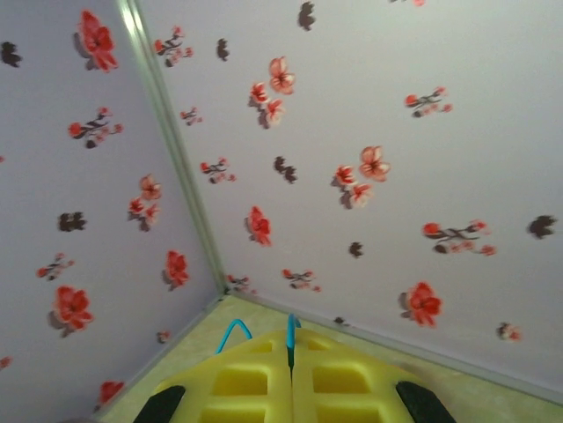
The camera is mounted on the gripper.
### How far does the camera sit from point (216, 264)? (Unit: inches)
41.6 inches.

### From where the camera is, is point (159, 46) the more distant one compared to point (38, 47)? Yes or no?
Yes.

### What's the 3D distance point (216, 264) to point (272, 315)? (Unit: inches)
9.7 inches.

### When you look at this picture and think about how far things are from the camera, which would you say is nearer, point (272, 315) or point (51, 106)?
Point (51, 106).

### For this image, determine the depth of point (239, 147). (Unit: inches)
31.5 inches.

